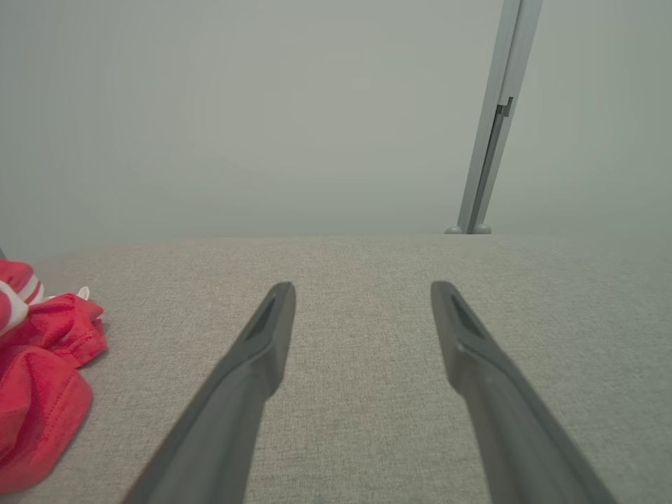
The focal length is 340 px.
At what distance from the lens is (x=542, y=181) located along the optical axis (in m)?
0.707

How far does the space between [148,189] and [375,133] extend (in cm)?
43.7

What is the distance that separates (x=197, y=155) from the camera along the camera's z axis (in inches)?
25.73

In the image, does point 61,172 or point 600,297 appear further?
point 61,172

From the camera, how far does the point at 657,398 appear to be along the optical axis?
0.658 ft

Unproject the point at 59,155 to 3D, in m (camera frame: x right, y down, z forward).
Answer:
(-0.481, -0.169, 0.641)

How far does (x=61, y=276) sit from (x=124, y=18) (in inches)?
16.44

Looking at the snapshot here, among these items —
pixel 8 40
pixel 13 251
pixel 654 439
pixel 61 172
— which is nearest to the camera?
pixel 654 439

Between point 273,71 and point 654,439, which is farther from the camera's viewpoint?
point 273,71

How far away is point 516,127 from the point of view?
0.652m

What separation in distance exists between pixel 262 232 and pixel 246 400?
0.676 m

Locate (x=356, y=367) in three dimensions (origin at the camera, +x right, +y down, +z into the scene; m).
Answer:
(0.015, 0.080, 0.235)

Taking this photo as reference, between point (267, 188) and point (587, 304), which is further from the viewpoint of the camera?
point (267, 188)

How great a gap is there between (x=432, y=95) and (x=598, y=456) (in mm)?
595

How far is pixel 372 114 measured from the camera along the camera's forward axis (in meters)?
0.627

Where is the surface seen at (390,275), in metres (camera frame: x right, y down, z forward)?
(0.055, 0.023, 0.338)

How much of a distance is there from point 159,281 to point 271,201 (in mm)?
384

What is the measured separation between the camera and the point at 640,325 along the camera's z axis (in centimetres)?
26.2

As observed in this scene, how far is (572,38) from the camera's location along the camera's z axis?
571mm

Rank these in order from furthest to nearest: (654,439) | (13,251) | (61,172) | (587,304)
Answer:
(13,251)
(61,172)
(587,304)
(654,439)

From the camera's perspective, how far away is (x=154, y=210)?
2.305 feet

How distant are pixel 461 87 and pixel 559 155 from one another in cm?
26.8

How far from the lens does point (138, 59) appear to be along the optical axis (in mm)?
573
